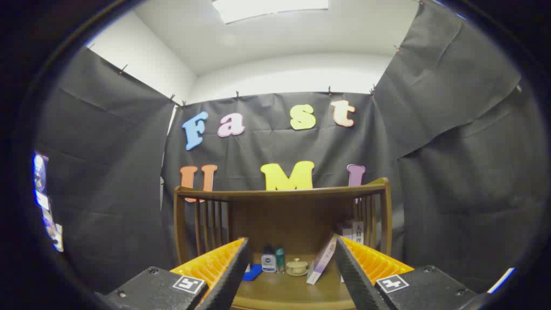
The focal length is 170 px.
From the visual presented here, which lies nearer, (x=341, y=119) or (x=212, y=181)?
(x=212, y=181)

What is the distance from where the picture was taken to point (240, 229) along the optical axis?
686mm

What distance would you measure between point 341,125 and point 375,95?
591mm

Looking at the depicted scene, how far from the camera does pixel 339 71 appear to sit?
5.883 ft

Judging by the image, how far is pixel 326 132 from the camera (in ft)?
3.993

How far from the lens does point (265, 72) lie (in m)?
2.006

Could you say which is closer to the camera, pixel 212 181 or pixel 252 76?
pixel 212 181

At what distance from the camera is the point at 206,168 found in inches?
45.71

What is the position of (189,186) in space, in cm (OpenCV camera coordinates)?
(-62.2, 23.5, 111.3)

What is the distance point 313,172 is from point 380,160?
1.655ft

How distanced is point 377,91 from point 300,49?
55.46 inches

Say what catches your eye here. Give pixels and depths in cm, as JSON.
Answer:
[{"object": "countertop", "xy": [289, 293], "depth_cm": 37.6}]

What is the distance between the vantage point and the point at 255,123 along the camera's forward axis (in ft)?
4.308

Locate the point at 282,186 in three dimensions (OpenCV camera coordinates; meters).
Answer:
(0.041, 0.219, 1.043)

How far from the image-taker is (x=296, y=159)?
1135 millimetres

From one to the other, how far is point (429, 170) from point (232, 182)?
3.920ft

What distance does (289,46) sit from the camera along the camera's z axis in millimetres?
1984

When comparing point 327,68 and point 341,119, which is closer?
point 341,119
